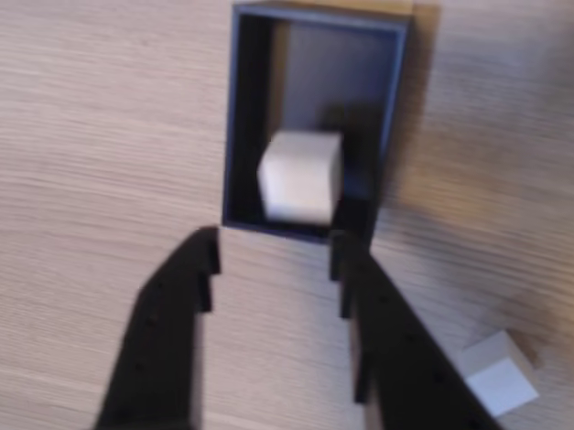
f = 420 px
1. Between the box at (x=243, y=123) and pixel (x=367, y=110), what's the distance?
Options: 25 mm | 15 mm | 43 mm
43 mm
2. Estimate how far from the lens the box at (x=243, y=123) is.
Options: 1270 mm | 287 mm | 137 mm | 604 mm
137 mm
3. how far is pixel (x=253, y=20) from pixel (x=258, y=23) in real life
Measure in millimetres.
3 mm
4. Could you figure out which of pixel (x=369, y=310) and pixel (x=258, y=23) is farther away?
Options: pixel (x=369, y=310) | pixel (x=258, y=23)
pixel (x=258, y=23)
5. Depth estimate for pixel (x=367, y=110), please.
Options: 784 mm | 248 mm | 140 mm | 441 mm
140 mm
